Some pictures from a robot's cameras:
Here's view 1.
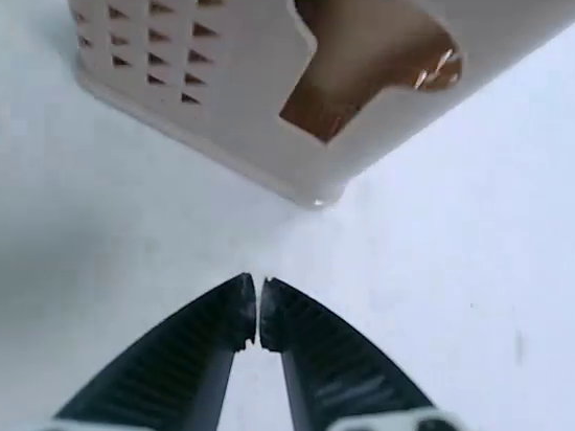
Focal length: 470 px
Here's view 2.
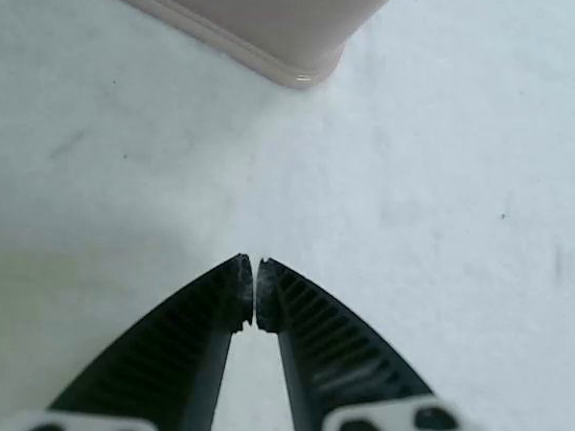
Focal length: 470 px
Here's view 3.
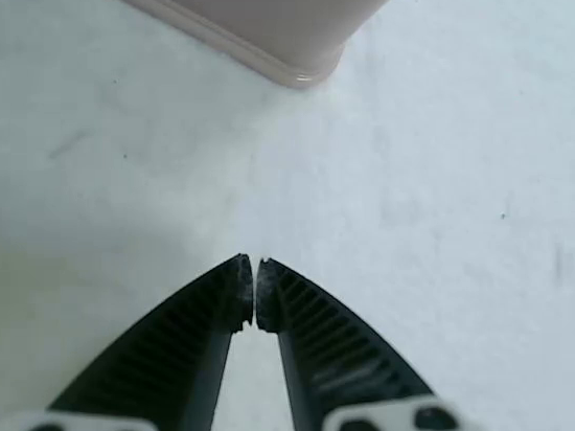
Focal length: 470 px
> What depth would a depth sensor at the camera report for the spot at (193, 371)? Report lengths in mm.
About 91mm.
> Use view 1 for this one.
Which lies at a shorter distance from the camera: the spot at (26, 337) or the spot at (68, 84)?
The spot at (26, 337).
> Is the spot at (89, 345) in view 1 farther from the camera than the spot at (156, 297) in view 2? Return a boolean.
True
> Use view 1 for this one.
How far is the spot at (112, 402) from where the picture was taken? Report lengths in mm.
About 84mm.
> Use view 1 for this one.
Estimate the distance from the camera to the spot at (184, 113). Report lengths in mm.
About 223mm.
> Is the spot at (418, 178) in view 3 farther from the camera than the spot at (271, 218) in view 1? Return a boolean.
False
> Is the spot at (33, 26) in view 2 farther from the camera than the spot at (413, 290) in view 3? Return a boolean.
False
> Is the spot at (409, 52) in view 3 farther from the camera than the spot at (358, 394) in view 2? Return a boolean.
True
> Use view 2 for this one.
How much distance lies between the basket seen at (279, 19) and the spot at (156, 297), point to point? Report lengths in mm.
About 103mm.
